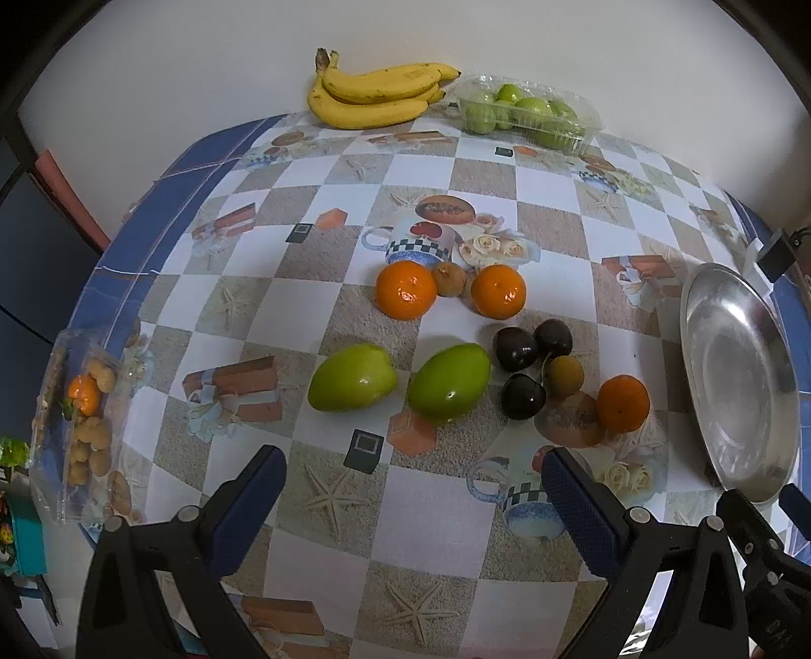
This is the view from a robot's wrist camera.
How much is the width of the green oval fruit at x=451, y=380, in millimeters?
35 mm

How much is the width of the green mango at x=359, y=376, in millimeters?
34 mm

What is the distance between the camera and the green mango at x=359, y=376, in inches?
7 in

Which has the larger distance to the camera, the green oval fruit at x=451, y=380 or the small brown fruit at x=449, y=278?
the small brown fruit

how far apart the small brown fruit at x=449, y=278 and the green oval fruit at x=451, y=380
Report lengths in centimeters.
8 cm

